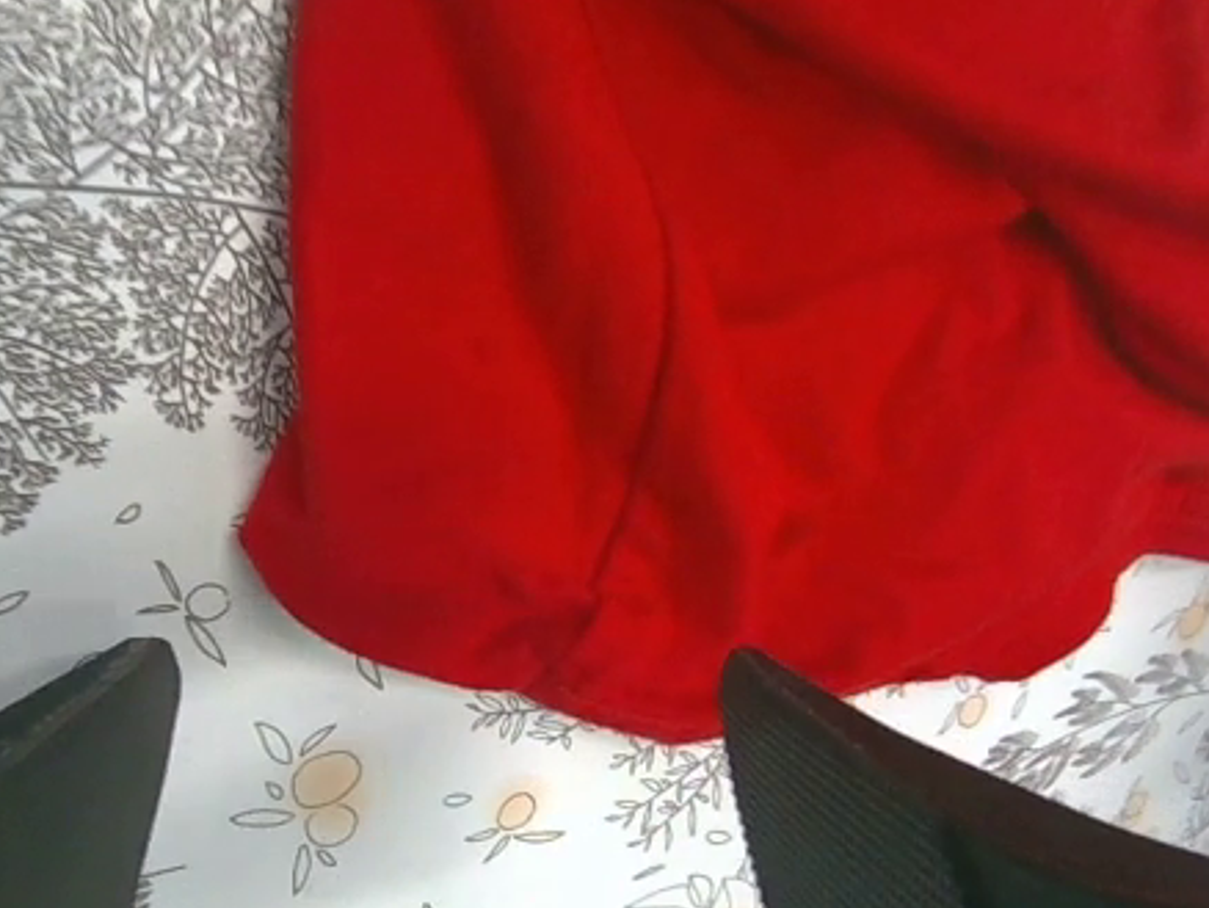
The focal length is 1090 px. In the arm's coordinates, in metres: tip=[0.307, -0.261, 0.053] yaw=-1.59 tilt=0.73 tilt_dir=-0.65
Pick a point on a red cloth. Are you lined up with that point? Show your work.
Red cloth: pixel (821, 263)
Spot straight below the gripper: (359, 604)
Gap right in the picture: about 0.091 m
Gap up in the picture: about 0.051 m
Picture right, in the arm's axes = (cos(yaw), sin(yaw)) = (cos(-1.59), sin(-1.59)) = (-0.019, -1.000)
Picture up, in the arm's axes = (-sin(yaw), cos(yaw)) = (1.000, -0.019)
Move = gap right * picture right + gap up * picture up = 0.091 * (-0.019, -1.000) + 0.051 * (1.000, -0.019) = (0.049, -0.092) m
New position = tip + move = (0.307, -0.261) + (0.049, -0.092) = (0.356, -0.353) m
Distance to move = sqrt(0.049^2 + (-0.092)^2) = 0.104 m
Lined up (within 0.02 m)? 0.104 >= 0.02, so no
